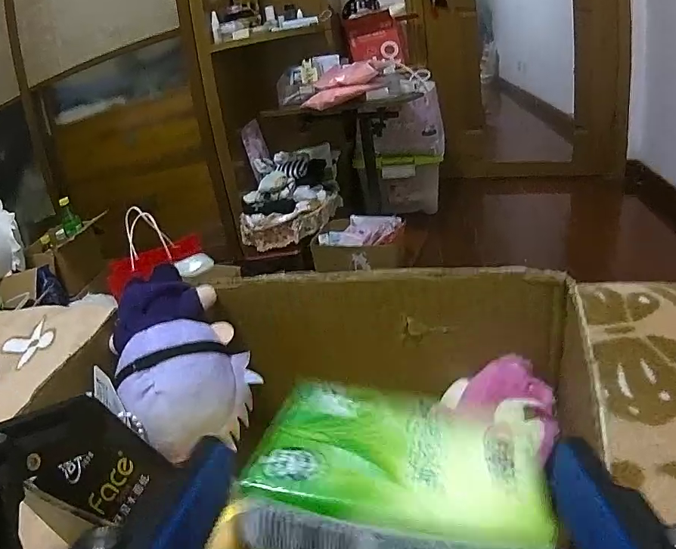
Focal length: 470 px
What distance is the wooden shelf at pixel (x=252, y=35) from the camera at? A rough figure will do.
The camera is 116 cm from the wooden shelf at pixel (x=252, y=35).
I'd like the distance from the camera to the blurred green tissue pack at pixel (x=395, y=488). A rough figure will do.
8 cm or so.
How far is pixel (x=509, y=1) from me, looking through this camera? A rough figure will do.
155 cm.
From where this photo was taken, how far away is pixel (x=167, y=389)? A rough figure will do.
Approximately 19 cm.
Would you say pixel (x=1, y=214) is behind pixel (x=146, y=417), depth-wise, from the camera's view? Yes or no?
Yes.
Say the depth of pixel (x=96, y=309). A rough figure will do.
Estimated at 49 cm.
